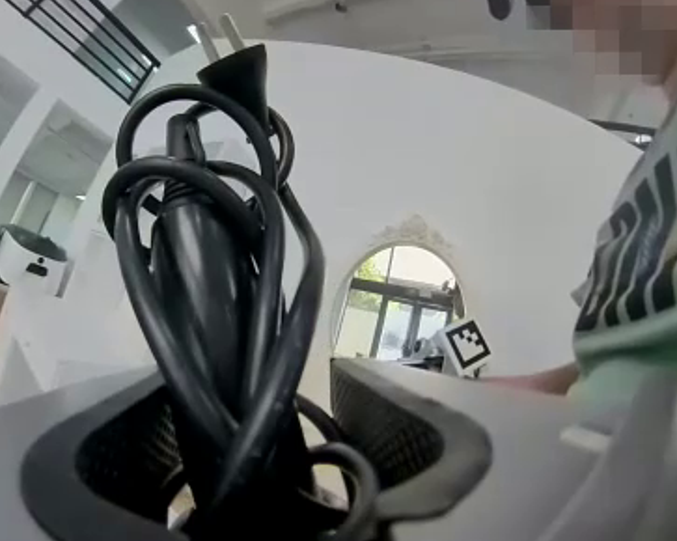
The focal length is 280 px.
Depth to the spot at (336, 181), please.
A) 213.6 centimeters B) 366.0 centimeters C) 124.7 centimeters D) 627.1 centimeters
C) 124.7 centimeters
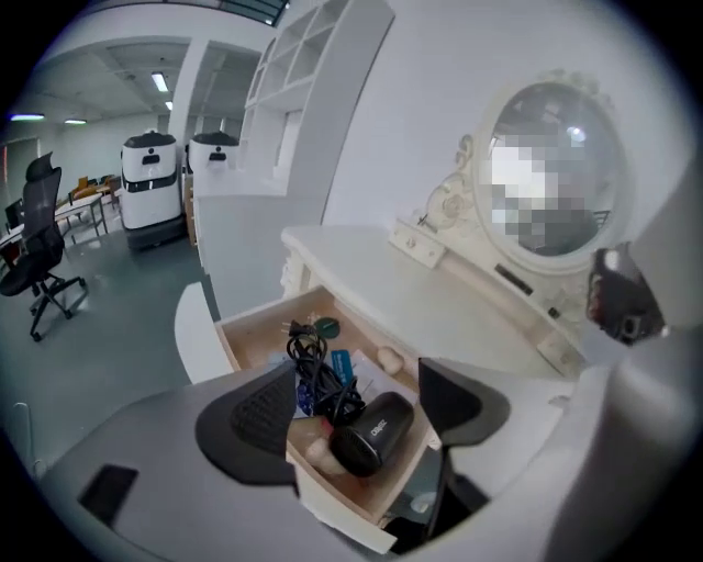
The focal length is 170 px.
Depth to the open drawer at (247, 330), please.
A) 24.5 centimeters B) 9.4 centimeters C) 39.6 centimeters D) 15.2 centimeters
A) 24.5 centimeters
